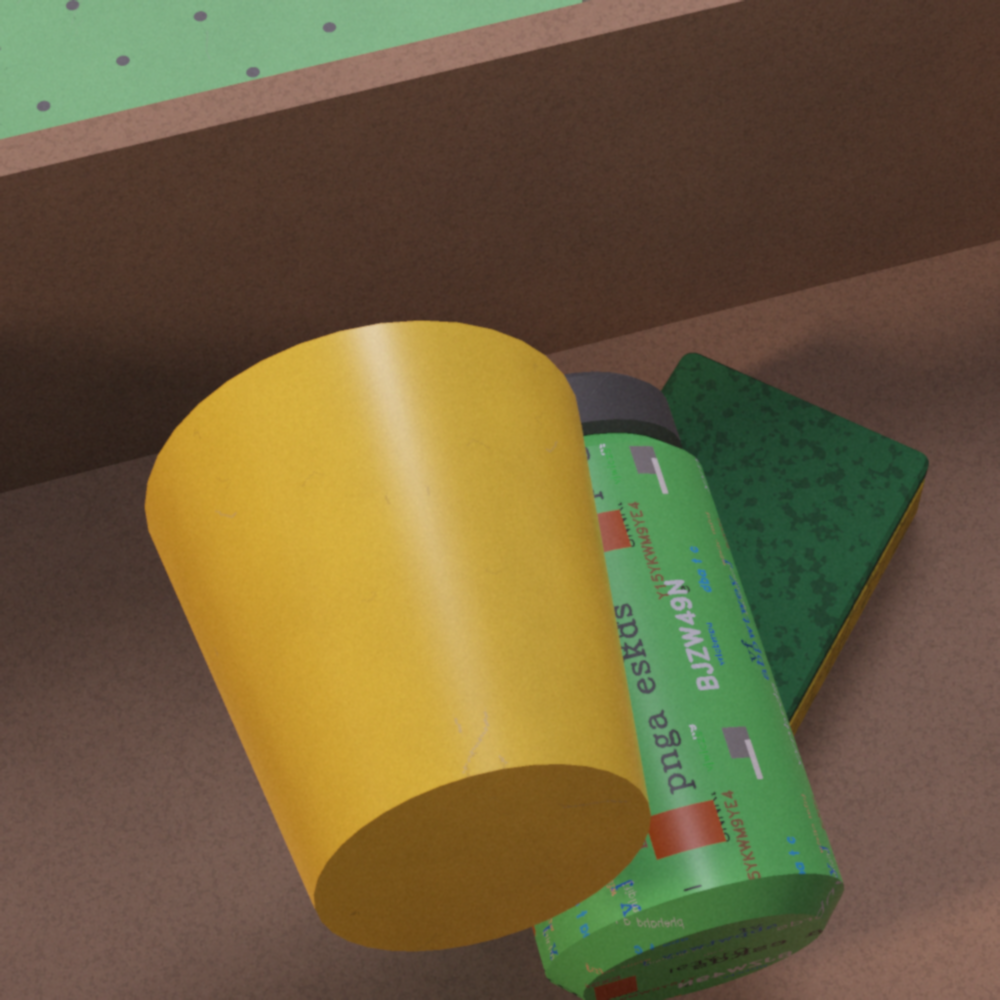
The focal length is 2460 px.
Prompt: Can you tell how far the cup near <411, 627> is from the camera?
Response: Approximately 41.4 centimetres

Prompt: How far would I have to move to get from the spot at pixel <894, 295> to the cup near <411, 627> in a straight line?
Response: Approximately 25.9 centimetres

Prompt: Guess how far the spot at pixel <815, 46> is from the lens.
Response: Approximately 55.2 centimetres

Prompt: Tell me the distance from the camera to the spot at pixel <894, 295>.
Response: Approximately 63.3 centimetres

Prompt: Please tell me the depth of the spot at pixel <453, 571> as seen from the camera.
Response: Approximately 42.0 centimetres

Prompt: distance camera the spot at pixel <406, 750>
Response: Approximately 40.5 centimetres

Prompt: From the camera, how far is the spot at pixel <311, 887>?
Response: Approximately 41.9 centimetres

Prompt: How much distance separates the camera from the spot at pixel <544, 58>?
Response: Approximately 52.9 centimetres

